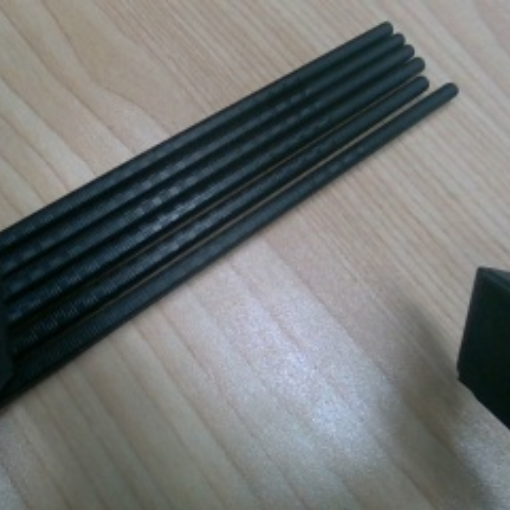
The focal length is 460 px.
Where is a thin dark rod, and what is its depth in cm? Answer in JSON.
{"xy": [52, 355], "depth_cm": 9.8}
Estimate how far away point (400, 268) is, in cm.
10.8
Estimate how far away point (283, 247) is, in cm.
11.0
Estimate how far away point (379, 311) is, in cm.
10.4
